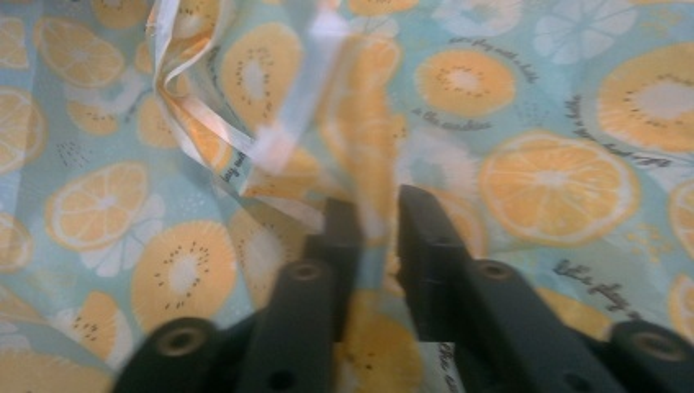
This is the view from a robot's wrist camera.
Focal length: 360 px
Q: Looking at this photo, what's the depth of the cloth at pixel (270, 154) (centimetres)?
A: 14.4
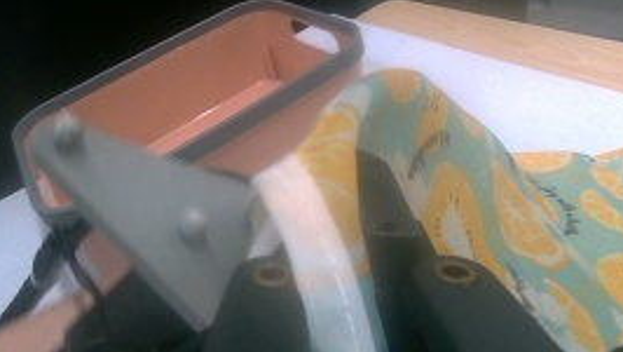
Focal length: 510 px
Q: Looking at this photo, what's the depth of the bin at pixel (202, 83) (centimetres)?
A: 52.7
